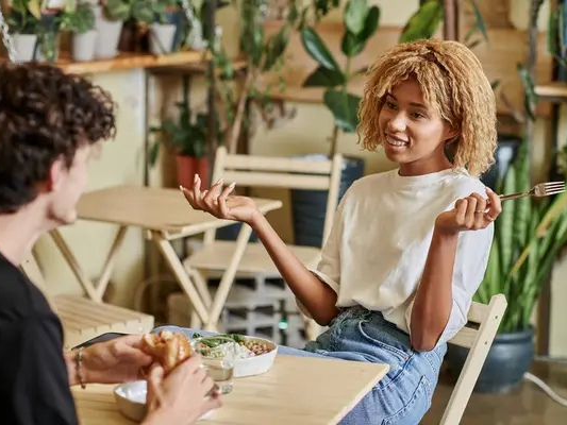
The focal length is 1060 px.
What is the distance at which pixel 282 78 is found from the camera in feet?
15.9

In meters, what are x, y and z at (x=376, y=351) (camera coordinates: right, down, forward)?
(0.20, 0.29, 2.24)

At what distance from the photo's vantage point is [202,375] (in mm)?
1609

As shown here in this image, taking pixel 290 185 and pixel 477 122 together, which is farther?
pixel 290 185

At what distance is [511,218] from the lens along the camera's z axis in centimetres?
406

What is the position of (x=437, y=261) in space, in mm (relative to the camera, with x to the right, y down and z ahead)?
(307, 98, 2101)

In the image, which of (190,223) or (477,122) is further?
(190,223)

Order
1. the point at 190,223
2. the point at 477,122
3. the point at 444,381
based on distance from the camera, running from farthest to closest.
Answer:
the point at 444,381, the point at 190,223, the point at 477,122

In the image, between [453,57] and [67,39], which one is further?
[67,39]

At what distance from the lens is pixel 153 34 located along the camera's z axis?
14.5 ft

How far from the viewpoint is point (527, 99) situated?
160 inches

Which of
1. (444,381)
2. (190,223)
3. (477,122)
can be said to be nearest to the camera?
(477,122)

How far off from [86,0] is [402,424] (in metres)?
2.51

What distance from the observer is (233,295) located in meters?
4.23

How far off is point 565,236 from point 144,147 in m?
1.96

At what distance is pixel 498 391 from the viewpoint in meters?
4.14

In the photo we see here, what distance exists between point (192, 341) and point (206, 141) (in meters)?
2.87

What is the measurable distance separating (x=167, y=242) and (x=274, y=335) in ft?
2.99

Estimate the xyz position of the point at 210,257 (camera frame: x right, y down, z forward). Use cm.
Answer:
(-28, 17, 400)

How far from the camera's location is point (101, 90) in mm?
1549

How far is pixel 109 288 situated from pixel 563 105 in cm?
215

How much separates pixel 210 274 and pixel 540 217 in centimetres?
134

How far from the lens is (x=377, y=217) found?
7.96 feet
